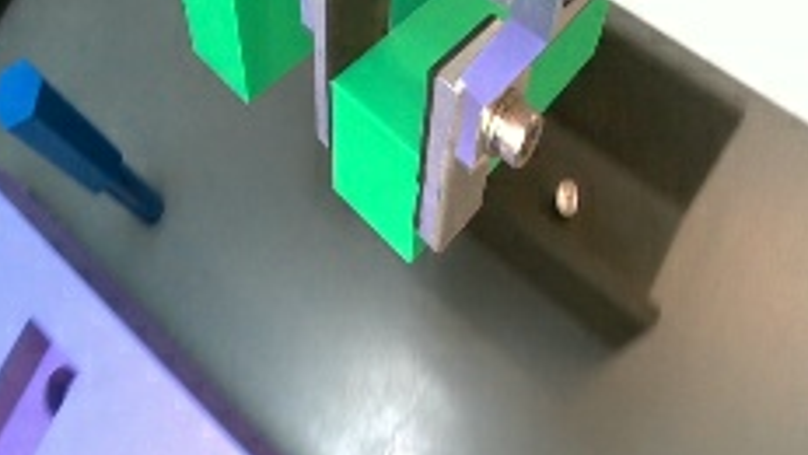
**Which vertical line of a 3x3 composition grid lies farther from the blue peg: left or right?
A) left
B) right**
B) right

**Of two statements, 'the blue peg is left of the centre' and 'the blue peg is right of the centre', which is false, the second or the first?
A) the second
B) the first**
A) the second

